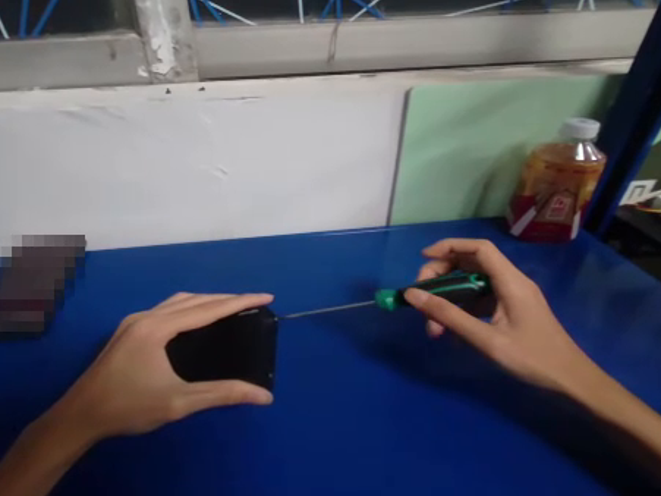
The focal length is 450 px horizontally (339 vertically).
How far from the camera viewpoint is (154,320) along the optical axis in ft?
0.961

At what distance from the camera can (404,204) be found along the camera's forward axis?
0.577 metres

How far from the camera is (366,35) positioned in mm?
481

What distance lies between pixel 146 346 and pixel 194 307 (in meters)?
0.041

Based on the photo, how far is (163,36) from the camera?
0.388 metres

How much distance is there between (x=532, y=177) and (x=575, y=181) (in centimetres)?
3.9

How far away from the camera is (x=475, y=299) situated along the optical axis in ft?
1.113

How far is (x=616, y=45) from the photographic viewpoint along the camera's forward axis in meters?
0.559

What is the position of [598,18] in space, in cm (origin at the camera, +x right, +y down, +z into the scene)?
(33.1, -36.9, 53.4)

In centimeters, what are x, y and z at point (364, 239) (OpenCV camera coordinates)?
(4.1, -1.8, 60.6)

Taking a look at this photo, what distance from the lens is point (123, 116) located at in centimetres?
39.0

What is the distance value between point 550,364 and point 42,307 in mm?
414

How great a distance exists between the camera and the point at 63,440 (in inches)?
10.39

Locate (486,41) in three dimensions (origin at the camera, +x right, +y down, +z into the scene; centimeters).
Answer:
(19.3, -32.9, 52.0)

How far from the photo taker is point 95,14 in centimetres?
37.3
